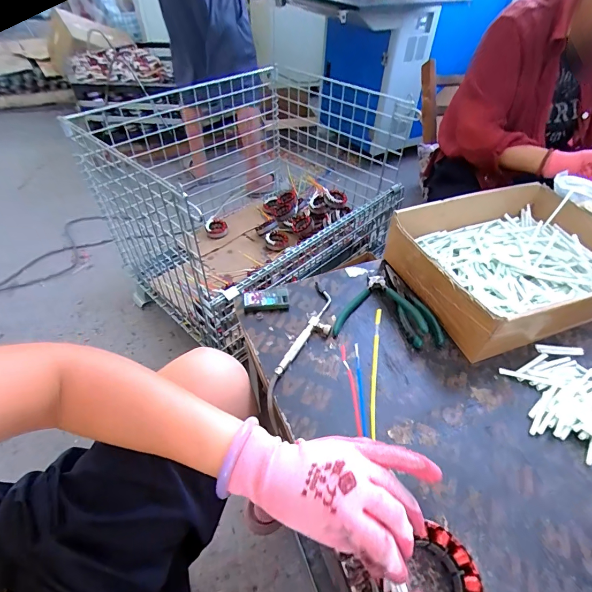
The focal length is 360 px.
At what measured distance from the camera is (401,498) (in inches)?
11.03

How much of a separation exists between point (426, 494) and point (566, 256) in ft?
1.517

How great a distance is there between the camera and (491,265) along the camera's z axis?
584 mm

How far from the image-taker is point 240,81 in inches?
53.80

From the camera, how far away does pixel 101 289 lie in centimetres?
144.3

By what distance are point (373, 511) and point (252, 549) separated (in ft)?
2.257

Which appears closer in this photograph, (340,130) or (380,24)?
(340,130)

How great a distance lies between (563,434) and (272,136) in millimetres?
1452

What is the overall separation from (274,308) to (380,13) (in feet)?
4.930

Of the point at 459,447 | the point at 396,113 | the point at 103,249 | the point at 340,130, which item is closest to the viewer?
the point at 459,447

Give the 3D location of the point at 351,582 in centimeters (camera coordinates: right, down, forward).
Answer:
(5.0, 25.4, 32.0)

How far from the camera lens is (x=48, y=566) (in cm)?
31.8

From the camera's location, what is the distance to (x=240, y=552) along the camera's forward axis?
2.607ft

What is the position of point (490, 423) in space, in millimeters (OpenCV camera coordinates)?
(228, 150, 424)

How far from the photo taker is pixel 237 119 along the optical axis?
4.649 feet

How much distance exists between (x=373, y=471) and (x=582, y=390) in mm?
336

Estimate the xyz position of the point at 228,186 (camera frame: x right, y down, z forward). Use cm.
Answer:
(-29.2, -47.6, 156.7)

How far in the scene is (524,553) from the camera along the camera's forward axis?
0.341 metres

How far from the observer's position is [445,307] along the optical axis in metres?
0.493

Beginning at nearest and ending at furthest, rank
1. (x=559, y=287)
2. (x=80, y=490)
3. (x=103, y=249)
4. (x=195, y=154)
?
(x=80, y=490) < (x=559, y=287) < (x=195, y=154) < (x=103, y=249)

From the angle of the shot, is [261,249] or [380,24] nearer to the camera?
[261,249]

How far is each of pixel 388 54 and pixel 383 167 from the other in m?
0.765

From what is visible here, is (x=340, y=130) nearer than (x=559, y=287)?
No
